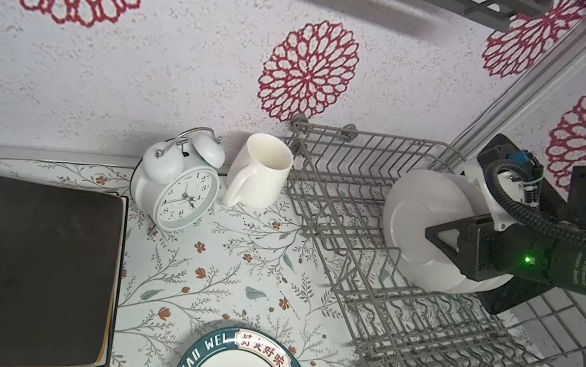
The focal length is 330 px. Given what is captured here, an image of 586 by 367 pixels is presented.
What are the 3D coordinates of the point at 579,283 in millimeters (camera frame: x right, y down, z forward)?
(269, 94, 364)

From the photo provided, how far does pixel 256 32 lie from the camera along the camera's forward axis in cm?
45.5

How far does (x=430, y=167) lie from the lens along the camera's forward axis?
861mm

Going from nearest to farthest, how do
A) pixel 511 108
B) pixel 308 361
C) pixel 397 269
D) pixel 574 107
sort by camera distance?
pixel 308 361 < pixel 397 269 < pixel 574 107 < pixel 511 108

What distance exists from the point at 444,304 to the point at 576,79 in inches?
18.15

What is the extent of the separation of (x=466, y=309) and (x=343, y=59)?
449 mm

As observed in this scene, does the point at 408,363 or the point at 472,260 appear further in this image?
the point at 408,363

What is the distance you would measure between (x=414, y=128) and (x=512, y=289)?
1.062 ft

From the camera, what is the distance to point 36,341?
0.25 metres

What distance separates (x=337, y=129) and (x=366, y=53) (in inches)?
4.90

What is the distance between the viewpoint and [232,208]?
0.51 metres

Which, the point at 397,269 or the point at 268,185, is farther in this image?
the point at 397,269

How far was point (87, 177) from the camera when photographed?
0.43 m

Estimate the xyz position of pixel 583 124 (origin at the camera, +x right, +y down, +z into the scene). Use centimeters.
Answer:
(50.7, -9.2, 70.7)

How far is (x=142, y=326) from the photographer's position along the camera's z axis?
0.33 meters

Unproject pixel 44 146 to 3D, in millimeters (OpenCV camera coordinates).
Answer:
(-372, -53, 435)

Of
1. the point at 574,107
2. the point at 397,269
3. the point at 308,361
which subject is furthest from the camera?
the point at 574,107

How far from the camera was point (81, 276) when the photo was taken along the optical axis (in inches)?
11.83

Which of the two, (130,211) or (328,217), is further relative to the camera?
(328,217)

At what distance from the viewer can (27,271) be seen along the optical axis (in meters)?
0.28

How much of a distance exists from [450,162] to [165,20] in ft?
2.36

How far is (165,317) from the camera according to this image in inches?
13.93

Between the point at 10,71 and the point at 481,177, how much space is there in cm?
59.6
